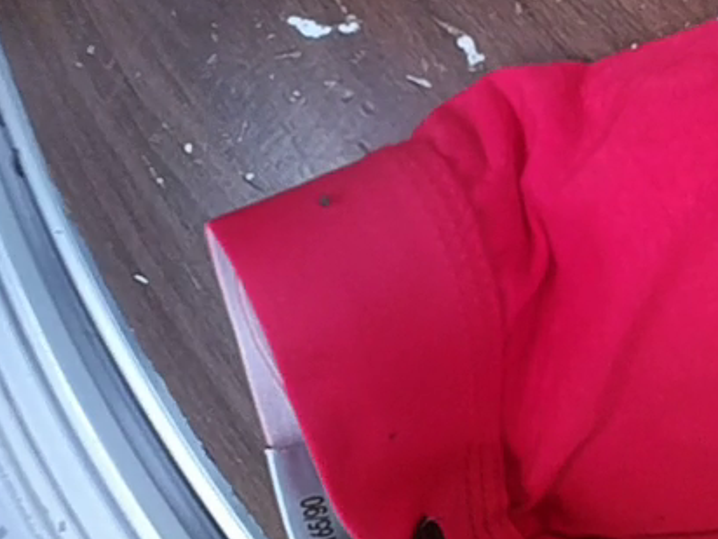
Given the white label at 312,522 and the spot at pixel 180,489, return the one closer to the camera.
white label at 312,522

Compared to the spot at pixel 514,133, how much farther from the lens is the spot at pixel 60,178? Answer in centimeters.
7.8

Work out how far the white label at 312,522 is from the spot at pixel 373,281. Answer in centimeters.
4.5

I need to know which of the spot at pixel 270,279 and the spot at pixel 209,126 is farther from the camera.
spot at pixel 209,126

